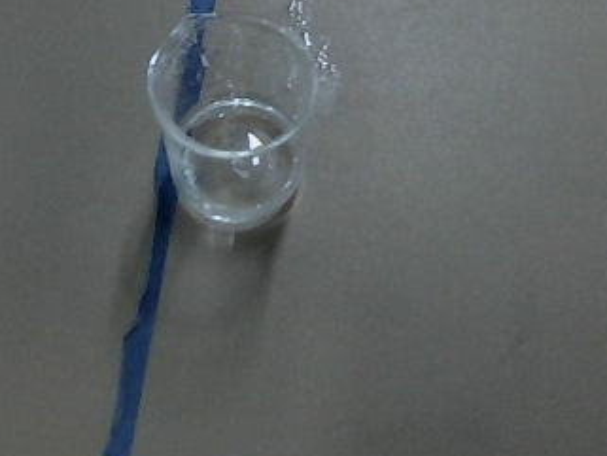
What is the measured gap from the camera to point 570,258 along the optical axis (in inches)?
11.82

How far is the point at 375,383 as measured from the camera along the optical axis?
0.28 m

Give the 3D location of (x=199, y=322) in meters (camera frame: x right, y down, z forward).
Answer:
(-0.034, 0.030, 0.286)

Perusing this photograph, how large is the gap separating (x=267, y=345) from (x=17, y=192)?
0.10m

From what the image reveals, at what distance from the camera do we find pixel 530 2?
1.107 ft

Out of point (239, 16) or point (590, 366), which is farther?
point (239, 16)

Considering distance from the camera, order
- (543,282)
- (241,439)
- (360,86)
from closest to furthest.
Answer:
(241,439), (543,282), (360,86)

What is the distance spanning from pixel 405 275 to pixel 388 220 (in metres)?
0.02

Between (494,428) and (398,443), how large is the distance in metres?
0.03

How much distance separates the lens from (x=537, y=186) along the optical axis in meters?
0.31

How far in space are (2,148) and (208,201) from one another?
7.7cm

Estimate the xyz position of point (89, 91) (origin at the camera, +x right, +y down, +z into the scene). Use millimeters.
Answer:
(-78, -50, 315)

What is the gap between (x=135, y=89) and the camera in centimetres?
31.6

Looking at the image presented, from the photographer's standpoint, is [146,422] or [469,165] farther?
[469,165]

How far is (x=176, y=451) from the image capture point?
0.891 ft

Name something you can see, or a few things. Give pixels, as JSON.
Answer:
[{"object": "glass cup", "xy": [237, 142]}]

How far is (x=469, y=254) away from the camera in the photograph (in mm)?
299

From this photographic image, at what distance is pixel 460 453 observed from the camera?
0.28m
